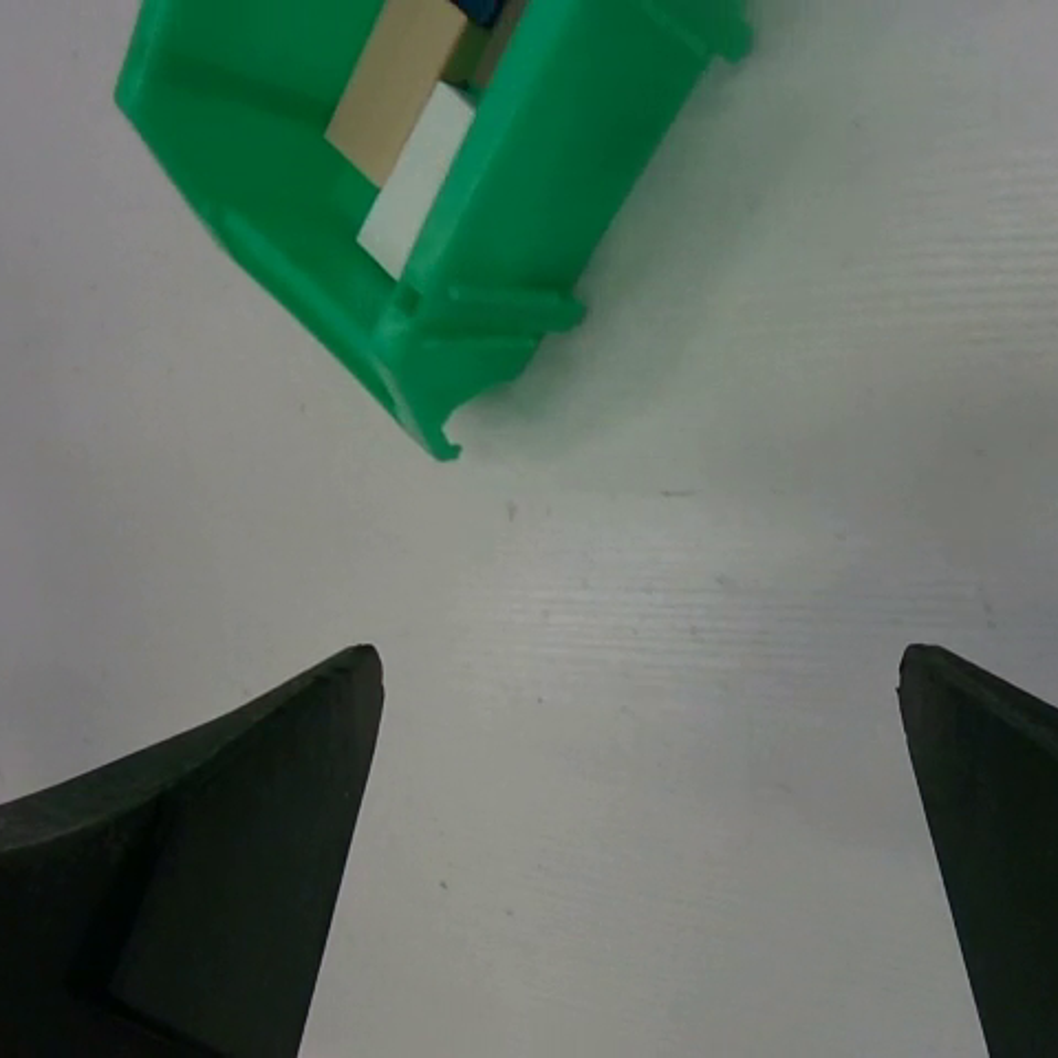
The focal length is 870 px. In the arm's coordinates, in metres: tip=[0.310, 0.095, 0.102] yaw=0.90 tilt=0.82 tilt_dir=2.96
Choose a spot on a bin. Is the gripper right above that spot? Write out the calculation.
Bin: pixel (525, 177)
Going straight down, the gripper lands at: (828, 542)
Error right in the picture: about -0.057 m
Error up in the picture: about 0.093 m
Picture right, in the arm's axes = (cos(yaw), sin(yaw)) = (cos(0.90), sin(0.90)) = (0.622, 0.783)
Picture up, in the arm's axes = (-sin(yaw), cos(yaw)) = (-0.783, 0.622)
Move = error right * picture right + error up * picture up = -0.057 * (0.622, 0.783) + 0.093 * (-0.783, 0.622) = (-0.108, 0.013) m
Goal = tip + move = (0.310, 0.095) + (-0.108, 0.013) = (0.202, 0.108) m
Distance to move = sqrt((-0.108)^2 + 0.013^2) = 0.109 m
Lined up (within 0.02 m)? 0.109 >= 0.02, so no
